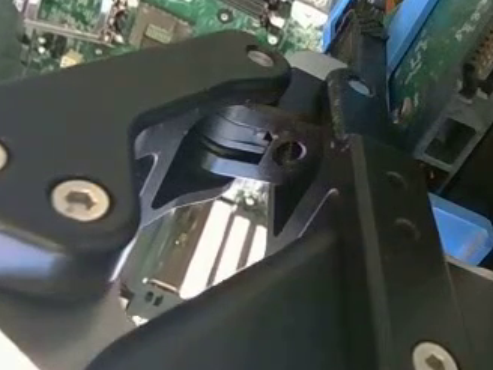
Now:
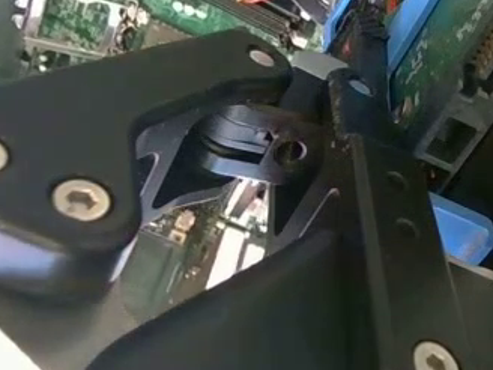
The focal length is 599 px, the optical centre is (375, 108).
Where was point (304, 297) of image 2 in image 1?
on the gripper
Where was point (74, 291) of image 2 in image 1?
on the gripper
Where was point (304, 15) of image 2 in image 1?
out of view
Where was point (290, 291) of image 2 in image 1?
on the gripper
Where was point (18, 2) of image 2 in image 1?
out of view
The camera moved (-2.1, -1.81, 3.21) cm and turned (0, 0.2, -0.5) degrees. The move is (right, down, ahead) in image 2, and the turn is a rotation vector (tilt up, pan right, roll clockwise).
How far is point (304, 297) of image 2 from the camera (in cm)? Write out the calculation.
Same point in image 1: it moves with the camera, so can't triangulate
Depth ≈ 7.2 cm
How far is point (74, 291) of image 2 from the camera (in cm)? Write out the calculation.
Same point in image 1: it moves with the camera, so can't triangulate
Depth ≈ 6.3 cm
